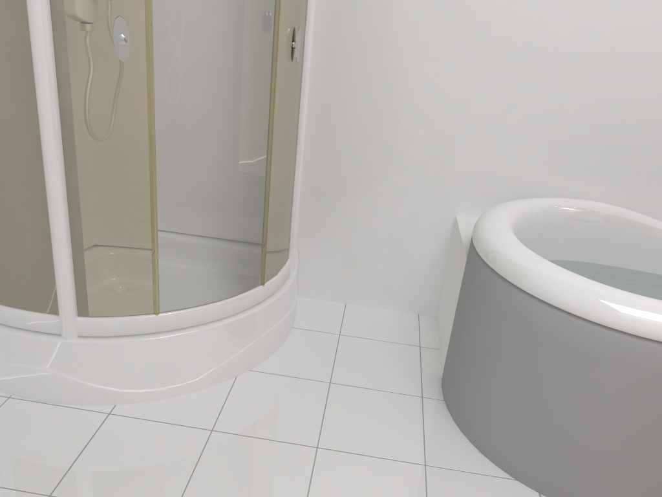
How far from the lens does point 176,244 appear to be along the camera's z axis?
8.33 ft

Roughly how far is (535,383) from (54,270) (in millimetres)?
1413

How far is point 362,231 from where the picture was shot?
97.6 inches

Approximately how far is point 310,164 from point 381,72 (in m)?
0.47

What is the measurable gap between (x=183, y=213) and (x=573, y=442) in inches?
69.5

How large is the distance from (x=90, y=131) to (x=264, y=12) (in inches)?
37.3

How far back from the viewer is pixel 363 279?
2566 mm

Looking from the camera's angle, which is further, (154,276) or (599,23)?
(599,23)

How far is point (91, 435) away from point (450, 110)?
1.70 metres

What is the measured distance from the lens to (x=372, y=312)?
8.45 ft

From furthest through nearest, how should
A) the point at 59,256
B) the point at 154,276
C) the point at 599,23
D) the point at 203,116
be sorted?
1. the point at 203,116
2. the point at 599,23
3. the point at 154,276
4. the point at 59,256

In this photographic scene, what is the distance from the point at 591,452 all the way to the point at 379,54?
5.03ft

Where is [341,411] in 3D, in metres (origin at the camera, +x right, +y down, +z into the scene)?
(0.03, 0.55, 1.93)

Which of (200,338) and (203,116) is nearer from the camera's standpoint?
(200,338)

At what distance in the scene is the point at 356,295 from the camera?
2600 mm

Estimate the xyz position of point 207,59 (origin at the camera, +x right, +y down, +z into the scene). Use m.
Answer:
(-0.49, -0.75, 2.26)

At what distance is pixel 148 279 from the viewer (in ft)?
5.73

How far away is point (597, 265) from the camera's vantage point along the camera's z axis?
2.22 metres

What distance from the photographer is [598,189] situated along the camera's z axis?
2.29 metres

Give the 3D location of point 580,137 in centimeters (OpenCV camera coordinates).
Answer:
(97, -43, 222)

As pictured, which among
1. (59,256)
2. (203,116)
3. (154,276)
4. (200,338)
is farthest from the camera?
(203,116)

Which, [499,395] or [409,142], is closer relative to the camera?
[499,395]

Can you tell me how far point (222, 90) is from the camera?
2.30 meters
